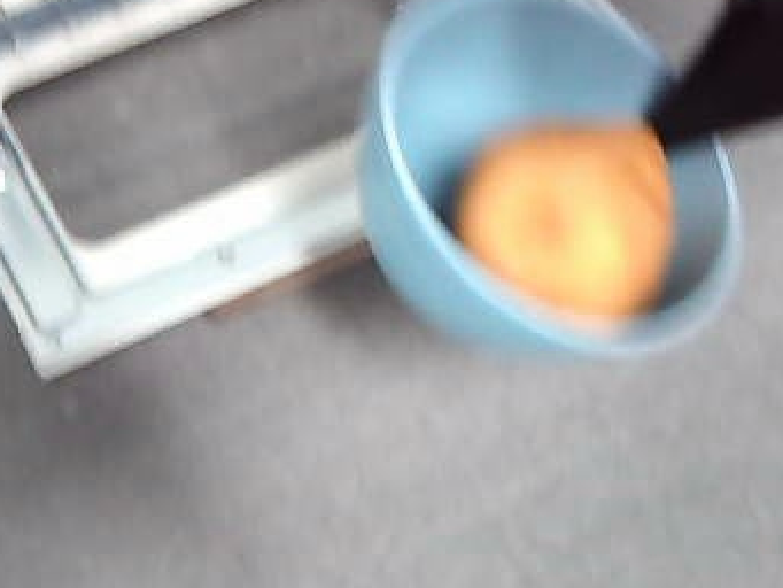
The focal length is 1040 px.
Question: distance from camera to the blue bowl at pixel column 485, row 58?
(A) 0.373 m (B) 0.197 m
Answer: A

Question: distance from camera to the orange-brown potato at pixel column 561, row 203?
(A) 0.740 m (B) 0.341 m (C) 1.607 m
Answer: B

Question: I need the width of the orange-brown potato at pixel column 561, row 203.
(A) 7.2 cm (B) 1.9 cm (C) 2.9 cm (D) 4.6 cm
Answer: A

